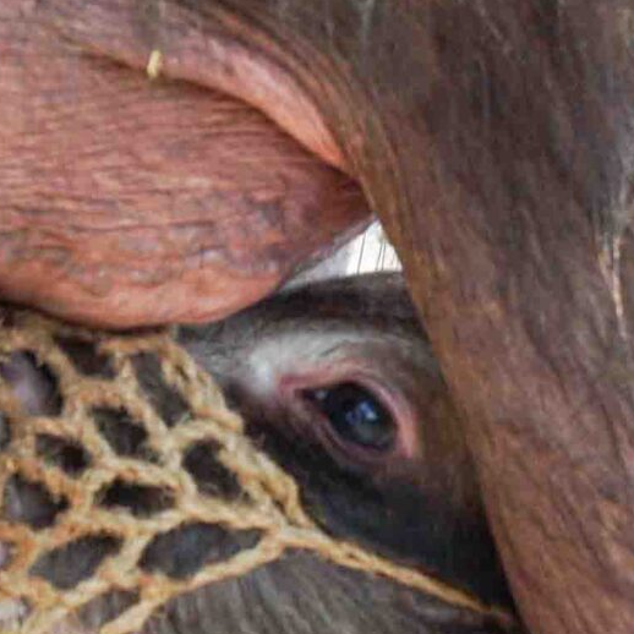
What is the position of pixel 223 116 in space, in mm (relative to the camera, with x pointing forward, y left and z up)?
(1769, 65, 140)

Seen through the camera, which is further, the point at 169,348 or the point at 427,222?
the point at 169,348

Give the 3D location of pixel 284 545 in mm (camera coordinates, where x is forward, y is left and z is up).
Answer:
(2009, 26, -181)

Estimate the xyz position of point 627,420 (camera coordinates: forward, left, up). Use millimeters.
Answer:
(1612, -196, -65)

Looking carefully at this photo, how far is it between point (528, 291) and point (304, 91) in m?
0.21

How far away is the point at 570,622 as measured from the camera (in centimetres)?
168

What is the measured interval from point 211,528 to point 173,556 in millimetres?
38

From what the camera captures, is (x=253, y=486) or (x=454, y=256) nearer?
(x=454, y=256)

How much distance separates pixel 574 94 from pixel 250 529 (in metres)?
0.56

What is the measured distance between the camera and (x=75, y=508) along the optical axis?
1921mm

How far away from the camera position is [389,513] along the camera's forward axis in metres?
2.09

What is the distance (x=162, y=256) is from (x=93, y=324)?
0.11 meters

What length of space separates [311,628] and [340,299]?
1.08 ft

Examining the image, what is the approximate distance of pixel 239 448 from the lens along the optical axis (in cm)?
199

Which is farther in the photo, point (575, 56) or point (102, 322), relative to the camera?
point (102, 322)

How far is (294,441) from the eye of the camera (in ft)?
6.97

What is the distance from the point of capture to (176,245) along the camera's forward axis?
1.84m

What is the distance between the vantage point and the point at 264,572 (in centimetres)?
202

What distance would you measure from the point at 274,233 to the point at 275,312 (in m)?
0.34

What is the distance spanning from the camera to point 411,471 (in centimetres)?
209

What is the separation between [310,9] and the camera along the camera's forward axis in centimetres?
165
